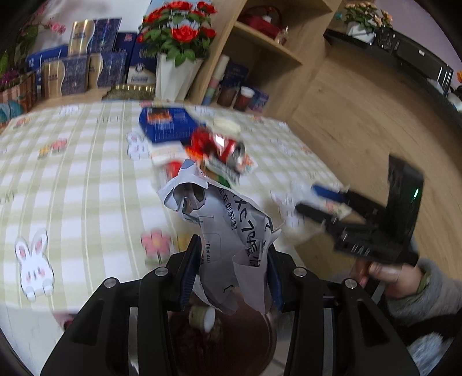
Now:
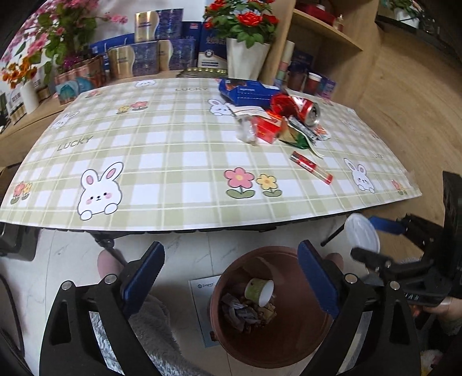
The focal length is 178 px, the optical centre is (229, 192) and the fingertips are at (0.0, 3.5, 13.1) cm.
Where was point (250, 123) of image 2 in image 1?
[165, 174]
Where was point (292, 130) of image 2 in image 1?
[211, 174]
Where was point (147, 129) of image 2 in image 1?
[64, 183]
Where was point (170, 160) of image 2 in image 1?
[88, 228]
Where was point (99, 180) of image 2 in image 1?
[30, 254]
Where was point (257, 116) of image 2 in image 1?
[173, 163]
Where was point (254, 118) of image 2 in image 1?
[169, 166]
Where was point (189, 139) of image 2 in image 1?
[105, 197]
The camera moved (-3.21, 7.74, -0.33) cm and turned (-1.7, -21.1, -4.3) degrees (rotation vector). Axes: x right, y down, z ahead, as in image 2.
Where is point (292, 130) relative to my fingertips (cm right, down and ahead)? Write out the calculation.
Same point in image 1: (211, 174)
Lens distortion: too large to triangulate
Estimated depth ≈ 29.4 cm
Right of the camera ≈ 11.3 cm
Down from the camera ≈ -11.2 cm
Offset = (right, down, depth) - fingertips = (11.3, -11.2, 29.4) - (0.0, 3.5, 13.1) = (11.3, -14.7, 16.3) cm
Would the fingertips close on that exact spot? no
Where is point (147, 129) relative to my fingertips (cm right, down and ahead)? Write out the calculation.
Same point in image 1: (64, 183)
Lens distortion: too large to triangulate
Estimated depth ≈ 29.0 cm
Right of the camera ≈ -15.3 cm
Down from the camera ≈ -11.7 cm
Offset = (right, down, depth) - fingertips = (-15.3, -11.7, 29.0) - (0.0, 3.5, 13.1) = (-15.3, -15.2, 15.9) cm
Would the fingertips close on that exact spot? no
